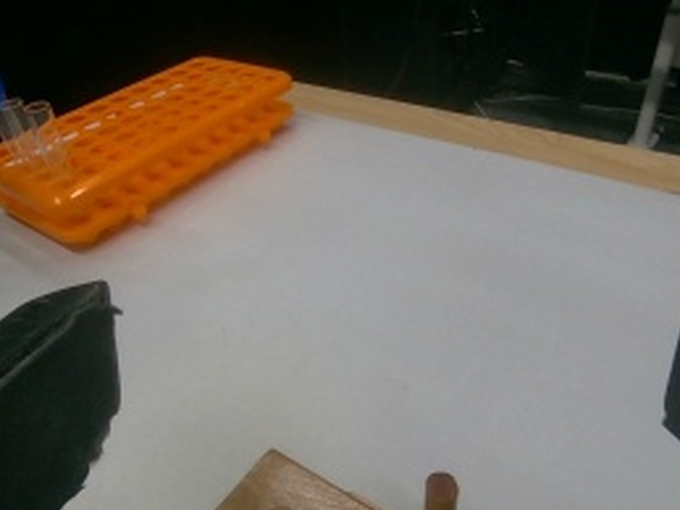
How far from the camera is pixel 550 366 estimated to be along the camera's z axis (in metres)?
0.285

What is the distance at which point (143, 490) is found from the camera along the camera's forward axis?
9.71 inches

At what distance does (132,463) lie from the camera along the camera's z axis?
25.7 cm

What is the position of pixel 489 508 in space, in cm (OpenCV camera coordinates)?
(6.1, 10.3, 22.9)

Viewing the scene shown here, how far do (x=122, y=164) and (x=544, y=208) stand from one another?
0.293m

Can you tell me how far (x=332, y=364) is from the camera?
298mm

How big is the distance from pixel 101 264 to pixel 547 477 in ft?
0.987

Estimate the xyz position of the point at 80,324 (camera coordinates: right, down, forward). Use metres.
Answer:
(-0.034, 0.009, 0.074)

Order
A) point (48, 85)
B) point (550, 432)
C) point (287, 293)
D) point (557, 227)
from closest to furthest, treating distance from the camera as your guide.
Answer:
point (550, 432), point (287, 293), point (557, 227), point (48, 85)

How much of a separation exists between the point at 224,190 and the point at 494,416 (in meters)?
0.274

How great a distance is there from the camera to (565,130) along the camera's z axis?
1.803 metres

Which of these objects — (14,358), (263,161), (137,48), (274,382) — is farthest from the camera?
(137,48)

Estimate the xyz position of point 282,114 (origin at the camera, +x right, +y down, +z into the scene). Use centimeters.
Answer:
(-5.1, -12.4, 50.8)

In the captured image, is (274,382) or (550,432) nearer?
(550,432)

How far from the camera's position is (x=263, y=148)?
497mm

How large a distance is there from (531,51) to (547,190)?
1.672 meters

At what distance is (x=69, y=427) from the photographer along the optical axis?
0.072 metres

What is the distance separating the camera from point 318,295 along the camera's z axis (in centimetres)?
34.1

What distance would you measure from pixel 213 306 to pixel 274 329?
4.5 centimetres

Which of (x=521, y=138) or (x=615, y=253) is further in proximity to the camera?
(x=521, y=138)

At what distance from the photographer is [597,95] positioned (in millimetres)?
1974

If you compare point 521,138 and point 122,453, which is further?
point 521,138

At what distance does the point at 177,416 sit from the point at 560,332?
20.2 cm
